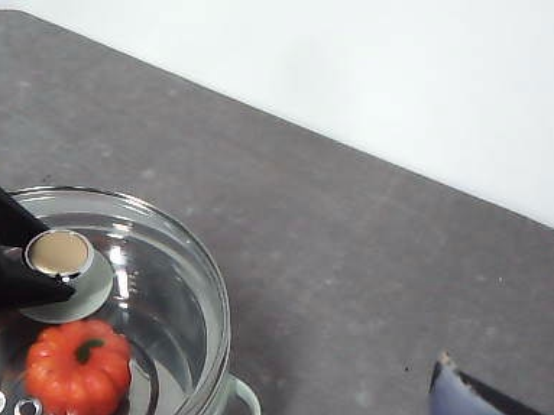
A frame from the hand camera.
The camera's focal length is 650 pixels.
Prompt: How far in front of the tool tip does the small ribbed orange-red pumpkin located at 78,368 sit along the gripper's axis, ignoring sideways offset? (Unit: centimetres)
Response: Close to 30.1cm.

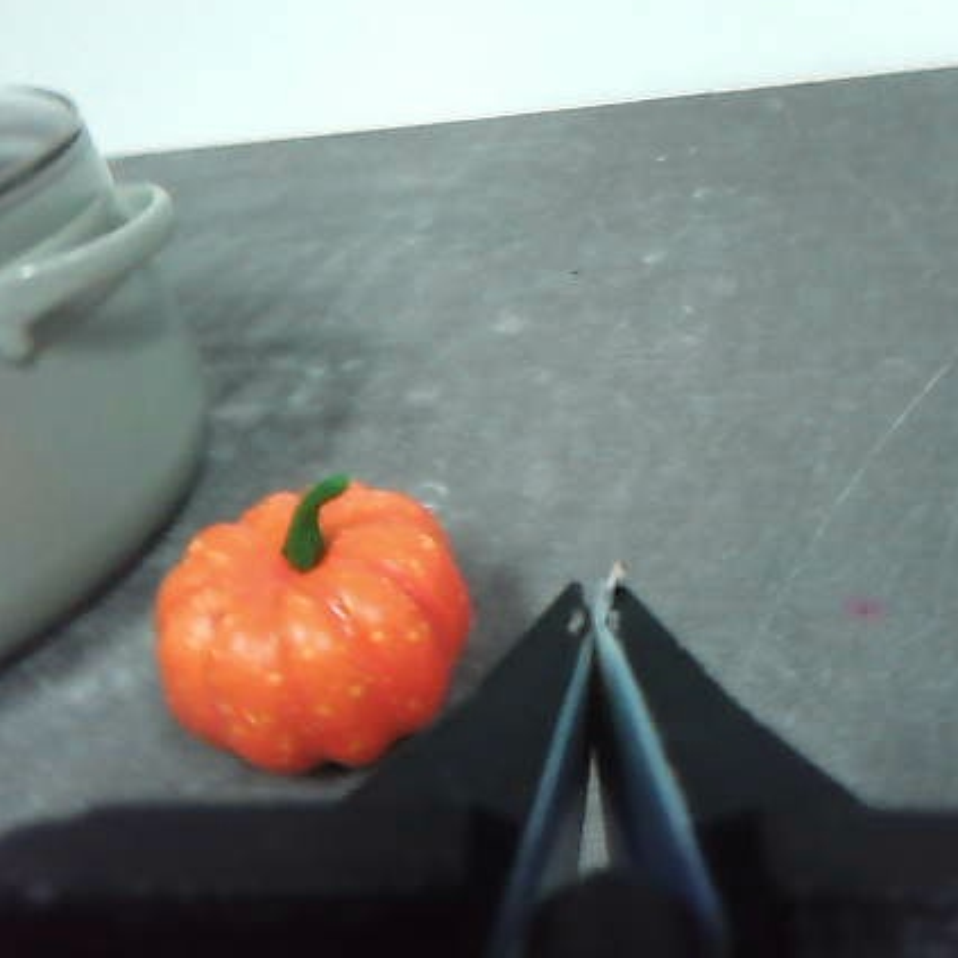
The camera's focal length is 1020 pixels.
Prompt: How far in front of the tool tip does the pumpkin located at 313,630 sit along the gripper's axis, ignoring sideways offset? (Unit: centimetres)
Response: Close to 10.1cm.

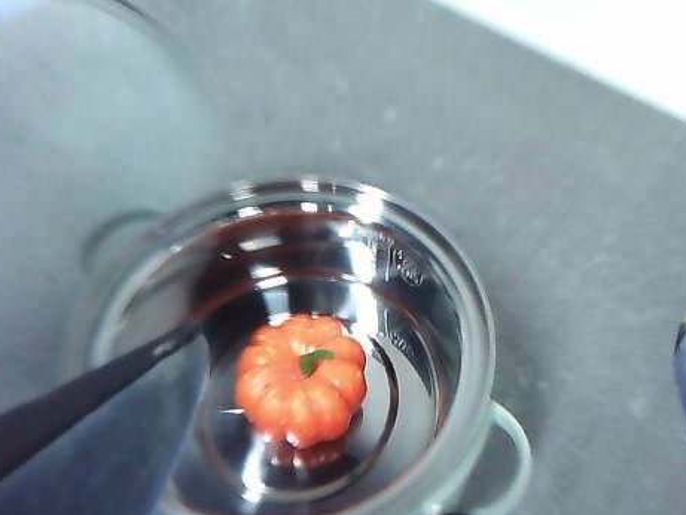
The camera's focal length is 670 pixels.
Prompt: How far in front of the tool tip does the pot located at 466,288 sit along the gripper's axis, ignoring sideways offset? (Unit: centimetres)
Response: Close to 25.7cm.

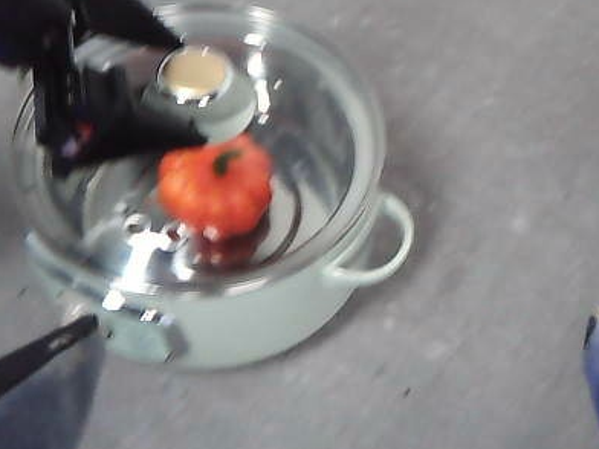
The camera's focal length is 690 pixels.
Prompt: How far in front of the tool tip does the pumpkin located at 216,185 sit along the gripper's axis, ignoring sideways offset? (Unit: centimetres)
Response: Close to 32.5cm.

